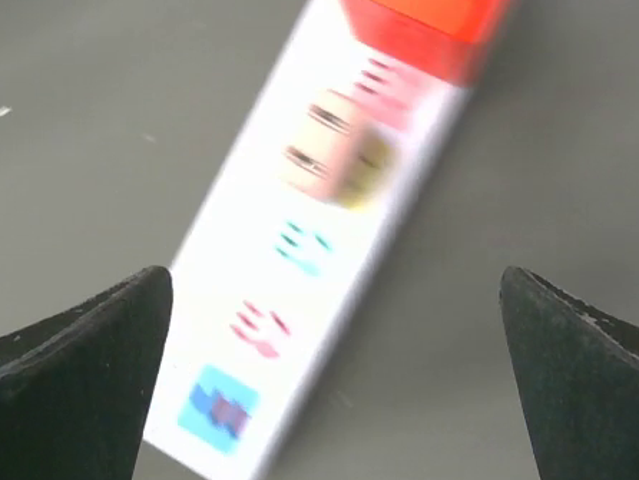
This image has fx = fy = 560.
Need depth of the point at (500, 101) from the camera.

270 mm

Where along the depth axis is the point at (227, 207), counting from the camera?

267 mm

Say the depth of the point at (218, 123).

298 mm

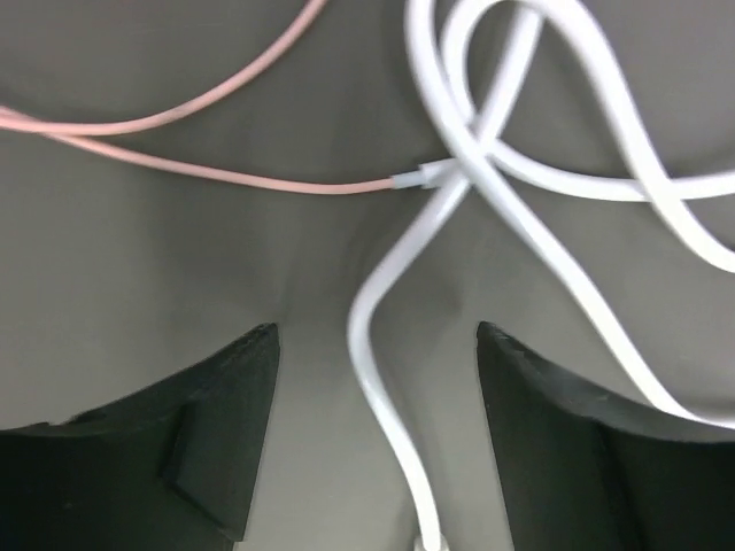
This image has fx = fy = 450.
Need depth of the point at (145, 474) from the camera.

65 mm

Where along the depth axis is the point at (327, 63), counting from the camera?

130 mm

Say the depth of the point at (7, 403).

156 mm

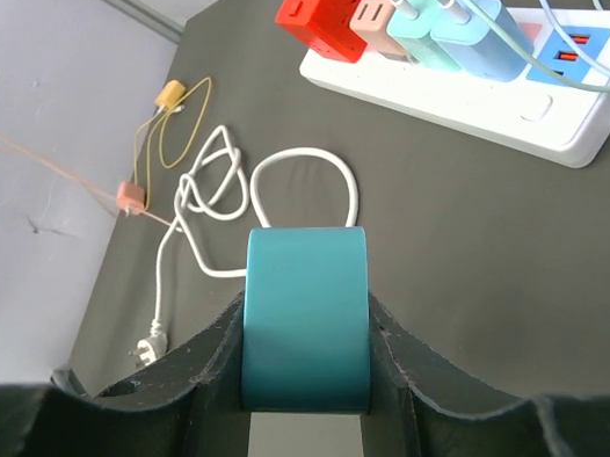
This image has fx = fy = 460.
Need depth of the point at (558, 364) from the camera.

226 mm

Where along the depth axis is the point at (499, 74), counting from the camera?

266 mm

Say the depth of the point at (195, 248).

554 mm

